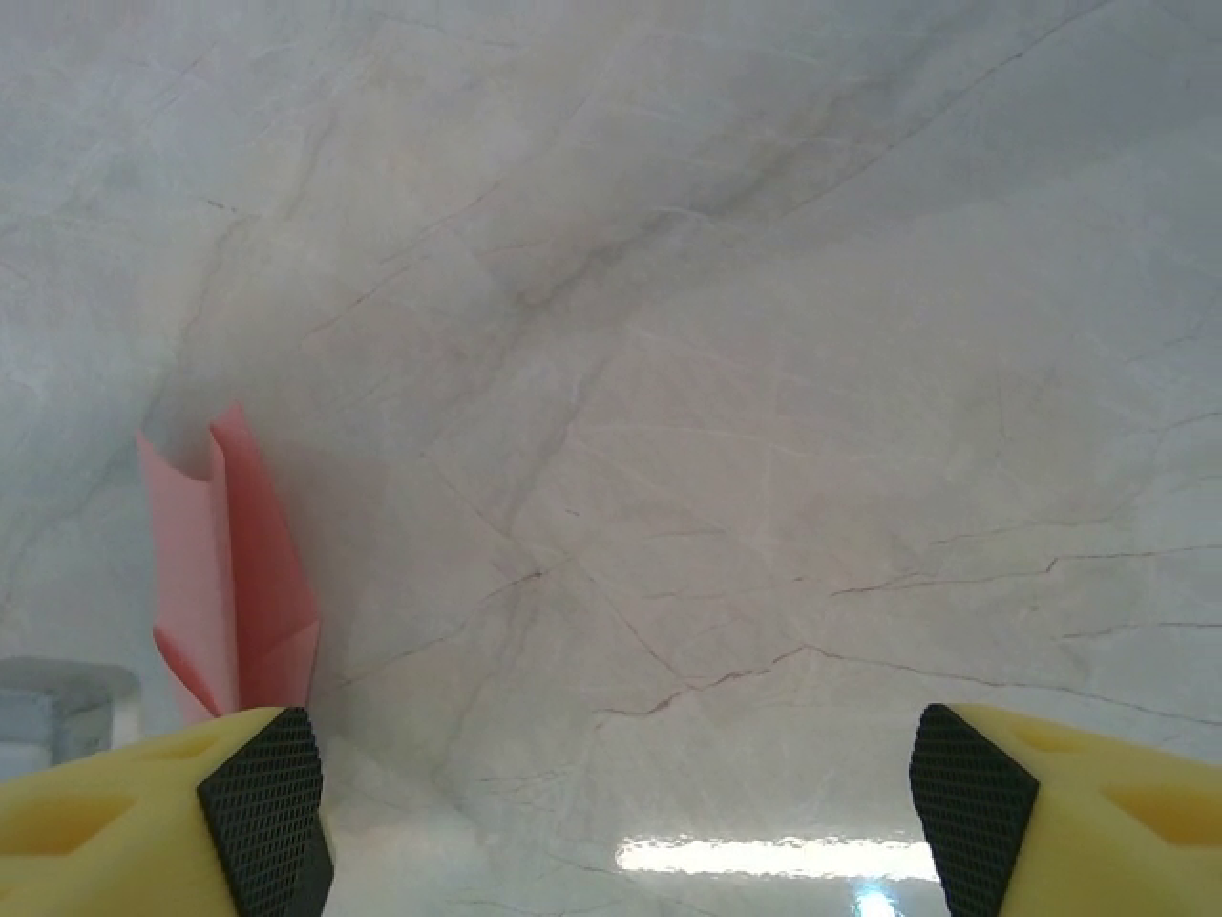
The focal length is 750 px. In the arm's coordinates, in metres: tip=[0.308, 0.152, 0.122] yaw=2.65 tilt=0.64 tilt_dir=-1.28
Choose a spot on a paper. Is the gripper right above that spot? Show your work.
Paper: pixel (235, 631)
Going straight down, the gripper lands at: (817, 586)
Offset right in the image ~ -0.233 m
Offset up in the image ~ -0.036 m
Image right, in the arm's axes = (cos(yaw), sin(yaw)) = (cos(2.65), sin(2.65)) = (-0.882, 0.472)
Image up, in the arm's axes = (-sin(yaw), cos(yaw)) = (-0.472, -0.882)
Move = offset right * image right + offset up * image up = -0.233 * (-0.882, 0.472) + (-0.036) * (-0.472, -0.882) = (0.222, -0.078) m
New position = tip + move = (0.308, 0.152) + (0.222, -0.078) = (0.530, 0.074) m
Length of the move = sqrt(0.222**2 + (-0.078)**2) = 0.235 m
Lined up (within 0.02 m)? 0.235 >= 0.02, so no
